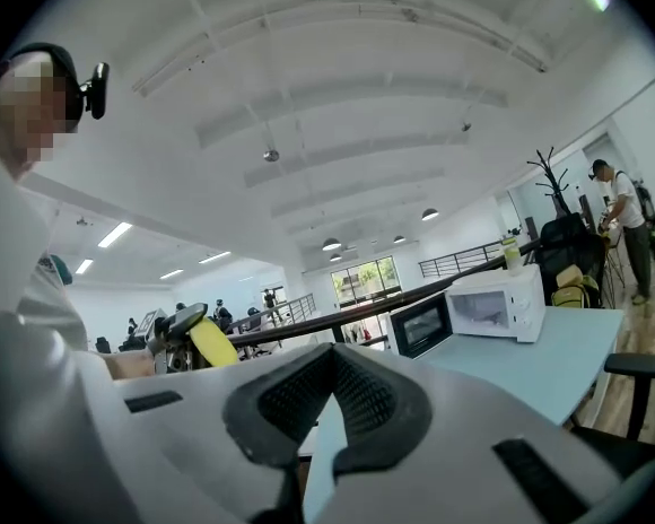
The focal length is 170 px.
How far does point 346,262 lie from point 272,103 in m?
6.20

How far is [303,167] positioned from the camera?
3295 millimetres

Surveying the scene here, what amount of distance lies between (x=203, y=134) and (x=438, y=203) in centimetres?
683.7

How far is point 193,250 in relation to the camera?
5.18 metres

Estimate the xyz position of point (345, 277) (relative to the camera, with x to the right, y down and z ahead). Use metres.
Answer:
(0.751, 0.663, 7.297)

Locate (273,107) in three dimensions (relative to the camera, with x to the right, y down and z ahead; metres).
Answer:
(-0.745, -2.043, 1.757)

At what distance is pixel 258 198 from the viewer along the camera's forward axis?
388.2 centimetres

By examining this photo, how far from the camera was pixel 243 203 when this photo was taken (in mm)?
3463

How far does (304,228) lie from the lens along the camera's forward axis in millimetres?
6057

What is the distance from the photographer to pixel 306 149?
2.85 metres

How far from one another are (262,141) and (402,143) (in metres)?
2.89

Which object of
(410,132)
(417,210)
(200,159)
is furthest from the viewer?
(417,210)

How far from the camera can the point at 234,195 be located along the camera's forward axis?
10.215ft

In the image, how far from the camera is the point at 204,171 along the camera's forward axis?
2236 millimetres

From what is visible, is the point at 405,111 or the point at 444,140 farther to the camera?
the point at 444,140

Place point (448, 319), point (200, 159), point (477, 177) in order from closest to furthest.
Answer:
point (448, 319) < point (200, 159) < point (477, 177)

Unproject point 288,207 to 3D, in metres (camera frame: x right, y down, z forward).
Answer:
(-1.111, -1.541, 4.642)

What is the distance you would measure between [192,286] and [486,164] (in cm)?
997.8

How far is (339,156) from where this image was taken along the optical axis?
3.21 m

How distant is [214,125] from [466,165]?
5.83 meters

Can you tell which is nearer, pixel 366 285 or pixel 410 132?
pixel 410 132

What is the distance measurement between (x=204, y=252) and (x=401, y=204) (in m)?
7.13

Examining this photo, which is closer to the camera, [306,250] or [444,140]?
[444,140]
